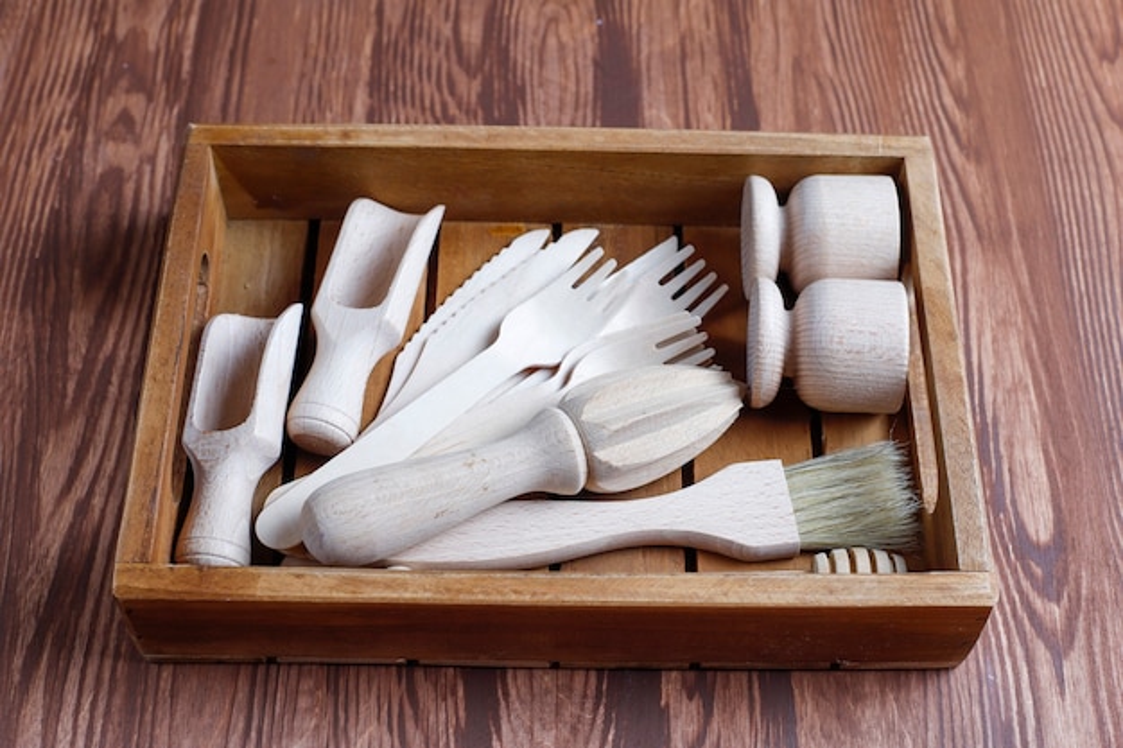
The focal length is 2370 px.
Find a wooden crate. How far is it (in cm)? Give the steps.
Pixel: (594, 600)
Edge pixels: (149, 356), (975, 478)
Size in the image = sqrt((975 - 149)^2 + (478 - 356)^2) = 835 px
Real size ≈ 31.0 cm
Distance = focal length * real size / size in the image = 2370 * 31.0 / 835 = 88.0 cm
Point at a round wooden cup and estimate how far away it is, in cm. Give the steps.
Pixel: (831, 345)
Edge pixels: (747, 341), (908, 347)
Size in the image = sqrt((908 - 747)^2 + (347 - 341)^2) = 161 px
Real size ≈ 6.1 cm
Distance = focal length * real size / size in the image = 2370 * 6.1 / 161 = 89.8 cm
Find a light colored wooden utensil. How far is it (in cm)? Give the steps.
Pixel: (698, 519)
Edge pixels: (381, 562), (914, 497)
Size in the image = sqrt((914 - 381)^2 + (562 - 497)^2) = 537 px
Real size ≈ 20.0 cm
Distance = focal length * real size / size in the image = 2370 * 20.0 / 537 = 88.3 cm
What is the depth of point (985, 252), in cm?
101.6
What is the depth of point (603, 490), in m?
0.89
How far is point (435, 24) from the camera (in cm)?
109.2
